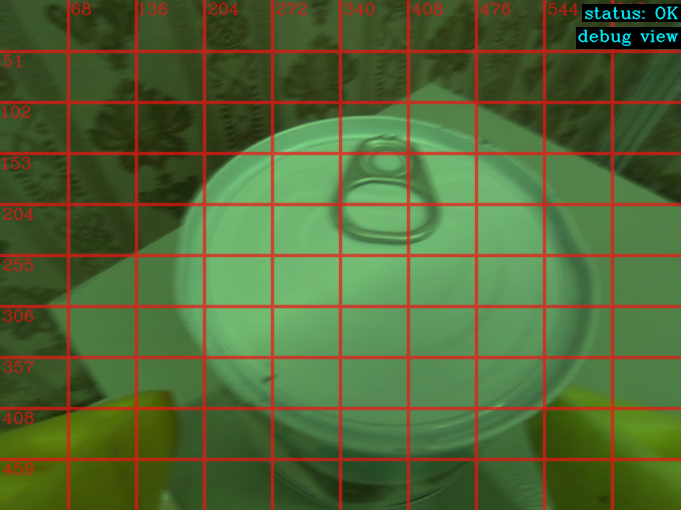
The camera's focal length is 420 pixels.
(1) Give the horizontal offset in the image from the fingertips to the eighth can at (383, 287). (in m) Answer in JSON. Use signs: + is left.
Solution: {"left_m": -0.005}
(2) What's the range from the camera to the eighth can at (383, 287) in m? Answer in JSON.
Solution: {"result_m": 0.071}
